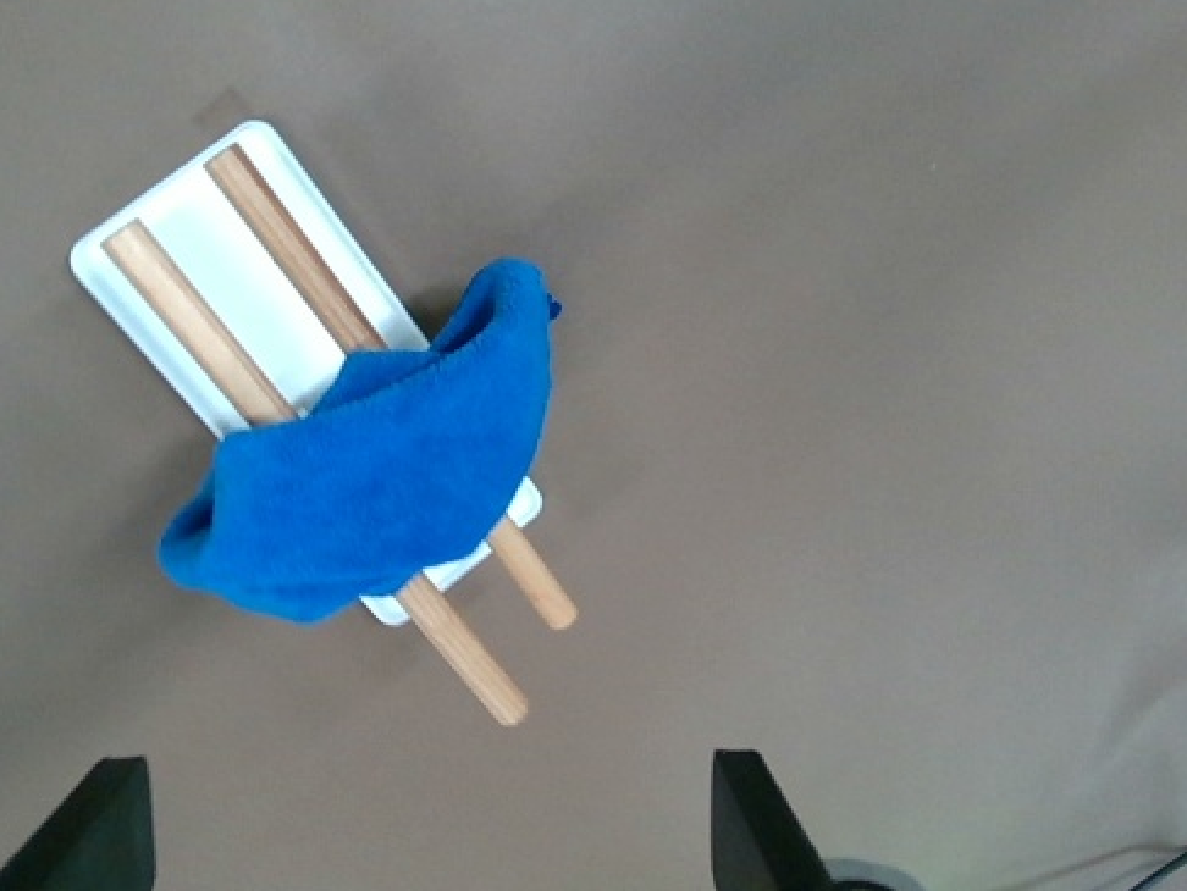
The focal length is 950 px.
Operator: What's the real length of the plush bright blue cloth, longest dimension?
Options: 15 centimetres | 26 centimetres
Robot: 15 centimetres
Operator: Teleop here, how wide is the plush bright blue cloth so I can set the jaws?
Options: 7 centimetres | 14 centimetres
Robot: 7 centimetres
